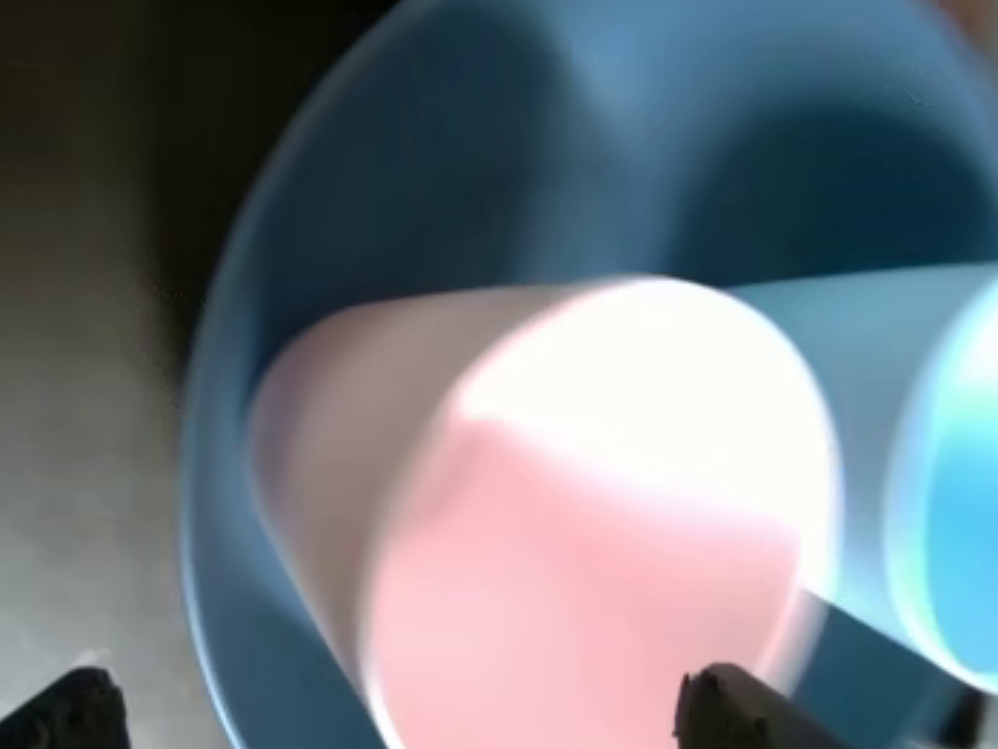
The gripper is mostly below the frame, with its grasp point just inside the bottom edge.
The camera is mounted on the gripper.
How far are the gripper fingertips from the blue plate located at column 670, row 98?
158 mm
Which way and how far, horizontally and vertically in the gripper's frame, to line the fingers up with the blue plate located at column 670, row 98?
61 mm right, 40 mm up
